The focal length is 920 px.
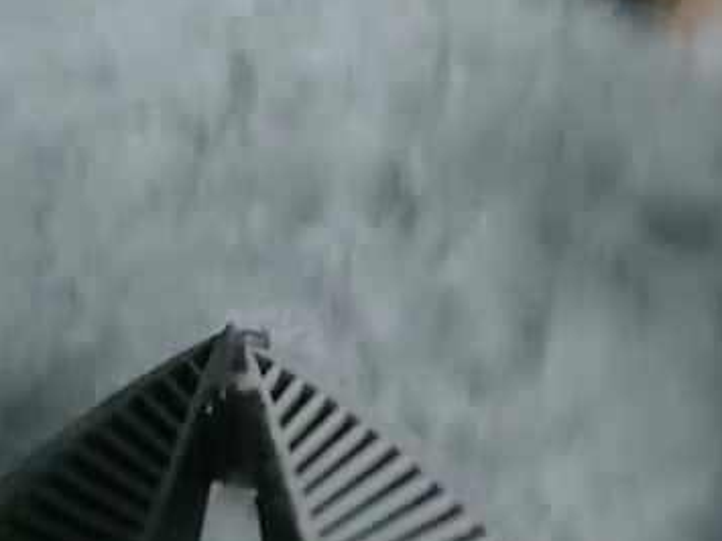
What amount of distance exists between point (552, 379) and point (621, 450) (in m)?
0.02

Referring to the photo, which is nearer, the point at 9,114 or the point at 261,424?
the point at 261,424

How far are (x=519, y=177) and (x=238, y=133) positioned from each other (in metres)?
0.07

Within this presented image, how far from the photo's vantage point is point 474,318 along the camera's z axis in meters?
0.20

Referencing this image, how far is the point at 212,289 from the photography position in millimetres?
202

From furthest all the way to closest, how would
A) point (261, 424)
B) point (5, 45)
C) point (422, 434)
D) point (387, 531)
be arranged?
1. point (5, 45)
2. point (422, 434)
3. point (261, 424)
4. point (387, 531)

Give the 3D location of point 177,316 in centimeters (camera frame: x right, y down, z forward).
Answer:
(-4.0, 1.0, 19.8)

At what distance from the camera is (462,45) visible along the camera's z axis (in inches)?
9.61

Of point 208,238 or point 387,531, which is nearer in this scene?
point 387,531

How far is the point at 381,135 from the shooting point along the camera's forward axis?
0.744ft

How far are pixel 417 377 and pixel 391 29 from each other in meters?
0.10

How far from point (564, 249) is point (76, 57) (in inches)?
5.21

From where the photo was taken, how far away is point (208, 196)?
21.4cm

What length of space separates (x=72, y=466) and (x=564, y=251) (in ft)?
0.46

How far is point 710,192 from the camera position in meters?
0.22

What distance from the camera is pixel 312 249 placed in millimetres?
209

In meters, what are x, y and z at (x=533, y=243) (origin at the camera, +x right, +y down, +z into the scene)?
(0.039, -0.006, 0.214)

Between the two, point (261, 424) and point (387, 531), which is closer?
point (387, 531)

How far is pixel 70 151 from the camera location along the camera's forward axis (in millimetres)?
218

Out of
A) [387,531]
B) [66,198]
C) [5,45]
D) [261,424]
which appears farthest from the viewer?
[5,45]

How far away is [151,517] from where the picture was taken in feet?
0.30

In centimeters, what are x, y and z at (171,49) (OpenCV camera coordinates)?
(-5.0, -5.8, 23.7)

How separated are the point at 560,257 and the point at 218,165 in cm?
8.3
